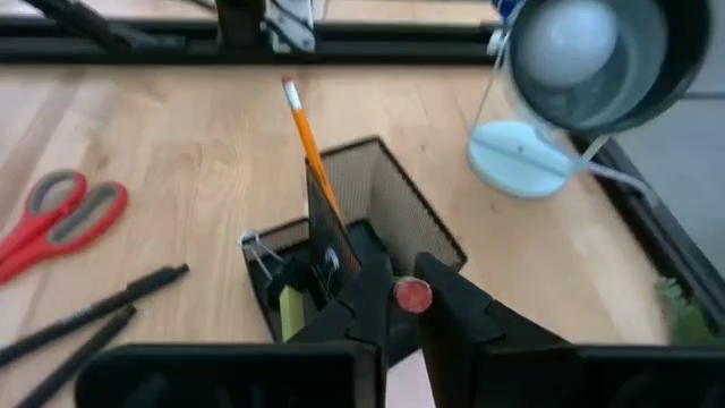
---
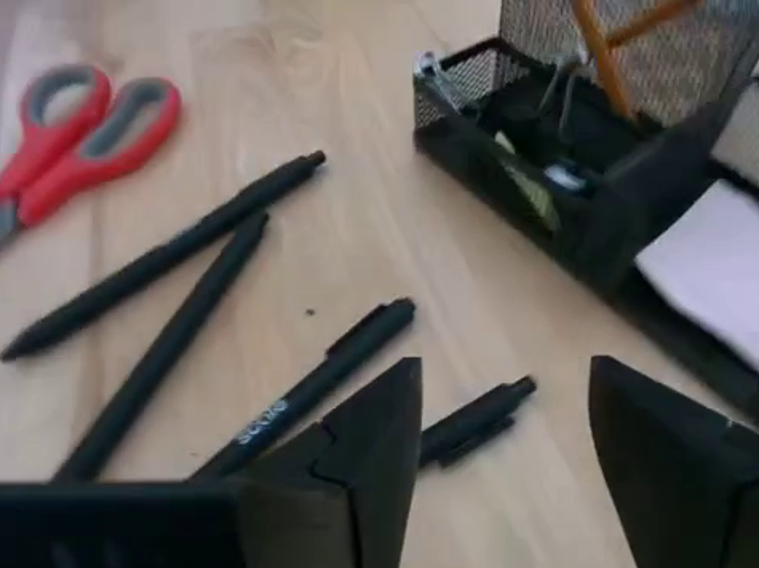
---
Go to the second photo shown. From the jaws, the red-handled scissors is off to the left as seen in the photo.
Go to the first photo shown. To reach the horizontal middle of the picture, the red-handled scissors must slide right.
